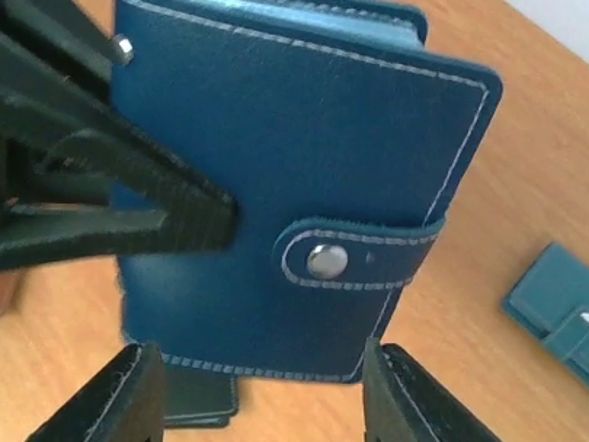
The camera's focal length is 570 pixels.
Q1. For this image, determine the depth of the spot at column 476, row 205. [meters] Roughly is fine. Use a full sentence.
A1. From where the picture was taken, the spot at column 476, row 205 is about 0.52 meters away.

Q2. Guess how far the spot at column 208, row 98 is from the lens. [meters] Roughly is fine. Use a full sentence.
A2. Looking through the camera, the spot at column 208, row 98 is about 0.12 meters away.

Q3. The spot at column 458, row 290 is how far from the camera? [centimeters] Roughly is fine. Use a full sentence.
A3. Looking through the camera, the spot at column 458, row 290 is about 48 centimeters away.

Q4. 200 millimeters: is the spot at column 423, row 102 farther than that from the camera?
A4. no

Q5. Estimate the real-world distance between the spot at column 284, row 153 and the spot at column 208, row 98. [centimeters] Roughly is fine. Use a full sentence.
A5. Taking depth into account, the spot at column 284, row 153 and the spot at column 208, row 98 are 2 centimeters apart.

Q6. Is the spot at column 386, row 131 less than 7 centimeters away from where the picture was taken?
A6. no

